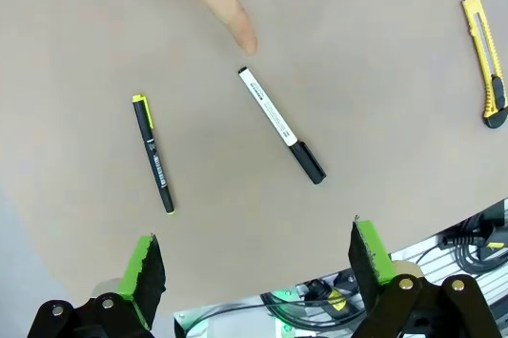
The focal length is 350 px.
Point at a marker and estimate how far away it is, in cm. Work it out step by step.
Position in the image: (297, 147)
Opposite edges: (242, 67), (321, 181)
Apparent span = √((321 − 242)² + (181 − 67)²) = 139 px
True span ≈ 13.7 cm
Distance = focal length × true span / apparent span = 350 × 13.7 / 139 = 34.5 cm
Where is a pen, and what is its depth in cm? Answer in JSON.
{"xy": [140, 104], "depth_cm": 33.5}
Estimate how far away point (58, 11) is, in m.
0.324
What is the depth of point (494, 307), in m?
0.537
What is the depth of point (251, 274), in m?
0.388
